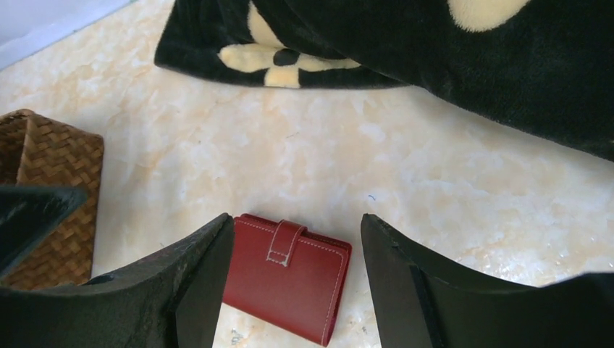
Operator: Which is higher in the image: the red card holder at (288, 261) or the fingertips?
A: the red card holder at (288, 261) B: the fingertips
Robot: B
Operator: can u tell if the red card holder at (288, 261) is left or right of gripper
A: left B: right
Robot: A
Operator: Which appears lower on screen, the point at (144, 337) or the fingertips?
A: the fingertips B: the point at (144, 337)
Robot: B
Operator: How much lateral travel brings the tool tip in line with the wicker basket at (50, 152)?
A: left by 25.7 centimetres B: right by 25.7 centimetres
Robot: A
